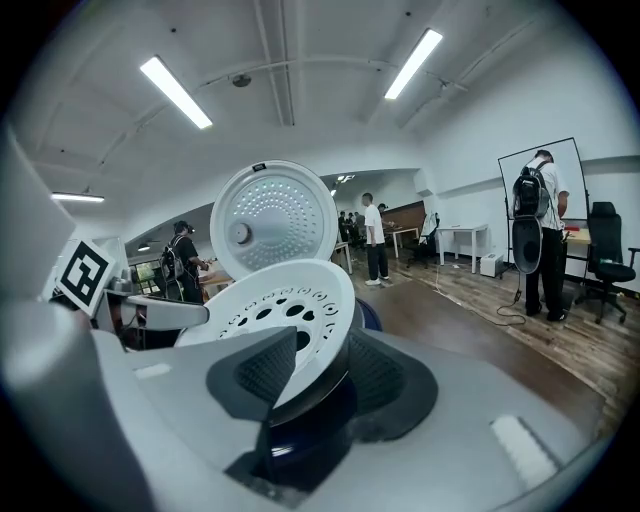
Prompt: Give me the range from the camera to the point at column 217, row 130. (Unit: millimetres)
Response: 2115mm

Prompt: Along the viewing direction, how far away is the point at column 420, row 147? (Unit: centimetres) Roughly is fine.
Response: 274cm

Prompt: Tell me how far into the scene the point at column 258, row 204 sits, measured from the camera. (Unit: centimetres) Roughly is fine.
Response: 28cm

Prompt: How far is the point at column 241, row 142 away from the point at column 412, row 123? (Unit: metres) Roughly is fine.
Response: 3.52m

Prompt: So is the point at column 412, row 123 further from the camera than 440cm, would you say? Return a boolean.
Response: False

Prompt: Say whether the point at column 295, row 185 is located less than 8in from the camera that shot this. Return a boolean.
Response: False

